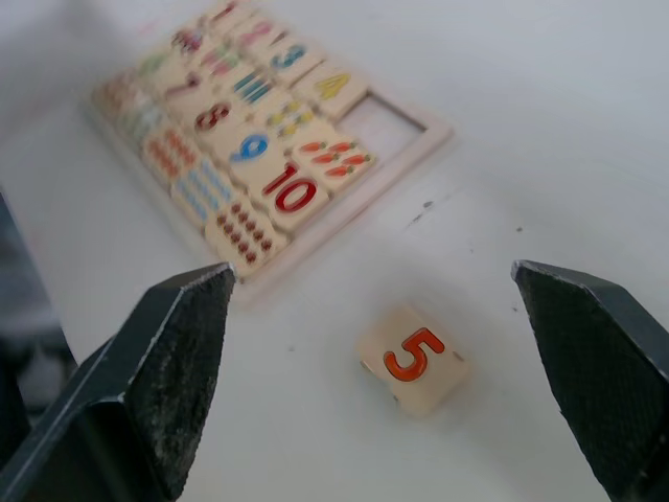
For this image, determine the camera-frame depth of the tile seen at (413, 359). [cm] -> 15.0cm
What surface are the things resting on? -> A white tabletop
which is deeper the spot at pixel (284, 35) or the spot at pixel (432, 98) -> the spot at pixel (284, 35)
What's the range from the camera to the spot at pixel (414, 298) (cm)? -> 16.4cm
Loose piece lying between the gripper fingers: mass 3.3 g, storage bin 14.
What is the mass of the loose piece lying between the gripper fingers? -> The loose piece has a mass of 3.3 g.
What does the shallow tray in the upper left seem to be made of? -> It seems to be made of light-coloured wood.
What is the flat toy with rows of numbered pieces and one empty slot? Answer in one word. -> Puzzle
